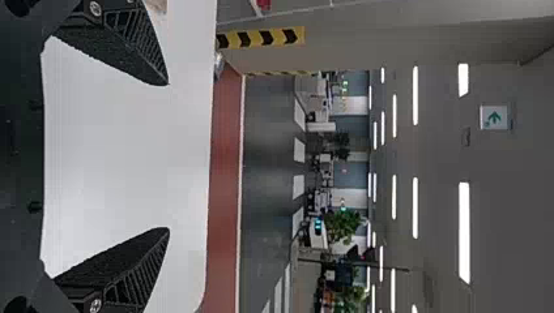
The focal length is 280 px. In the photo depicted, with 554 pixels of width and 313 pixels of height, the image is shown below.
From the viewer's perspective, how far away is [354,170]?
1306.7 centimetres

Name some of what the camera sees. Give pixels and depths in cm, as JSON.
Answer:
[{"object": "green arrow sign", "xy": [494, 118], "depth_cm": 270.3}]

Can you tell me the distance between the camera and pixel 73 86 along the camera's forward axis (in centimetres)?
30.2

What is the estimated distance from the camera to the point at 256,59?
8.670 feet

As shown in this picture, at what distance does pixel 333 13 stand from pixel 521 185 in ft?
7.511

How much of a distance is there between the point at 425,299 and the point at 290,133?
13.882 feet

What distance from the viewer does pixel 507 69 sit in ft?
9.166

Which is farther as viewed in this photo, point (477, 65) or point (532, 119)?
point (477, 65)

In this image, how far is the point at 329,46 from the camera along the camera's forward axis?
2.345m

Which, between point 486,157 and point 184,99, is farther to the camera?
point 486,157

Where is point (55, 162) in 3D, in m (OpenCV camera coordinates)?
(-0.228, 0.007, 0.284)

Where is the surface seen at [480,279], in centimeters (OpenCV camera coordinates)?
(233.4, 146.3, 329.5)

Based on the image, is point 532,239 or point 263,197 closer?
point 532,239

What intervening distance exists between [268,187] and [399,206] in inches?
191.08

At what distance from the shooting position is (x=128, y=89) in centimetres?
37.9

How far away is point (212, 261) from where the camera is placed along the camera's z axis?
102.35 inches

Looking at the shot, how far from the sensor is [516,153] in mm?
2649

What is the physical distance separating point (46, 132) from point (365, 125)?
13.198 meters
